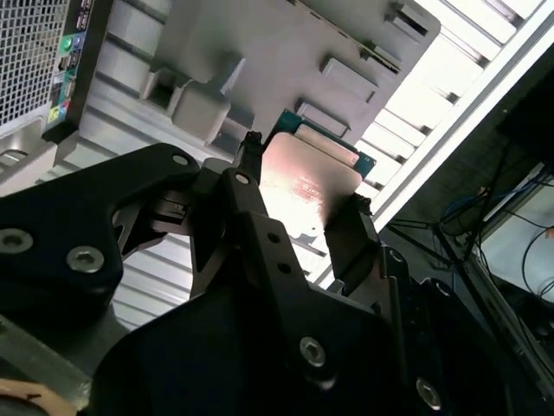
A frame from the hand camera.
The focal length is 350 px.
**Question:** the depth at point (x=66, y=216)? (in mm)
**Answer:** Point (x=66, y=216) sits about 70 mm away.

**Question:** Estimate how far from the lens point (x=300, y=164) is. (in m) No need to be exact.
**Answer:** Somewhere near 0.14 m.

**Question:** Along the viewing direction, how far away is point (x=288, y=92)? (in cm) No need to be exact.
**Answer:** That's 34 cm.

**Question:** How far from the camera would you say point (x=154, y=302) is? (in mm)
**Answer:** It's about 523 mm away.

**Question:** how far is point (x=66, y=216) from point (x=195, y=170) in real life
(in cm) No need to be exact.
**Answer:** About 4 cm, straight-line.

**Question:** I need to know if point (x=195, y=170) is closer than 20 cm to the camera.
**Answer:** yes

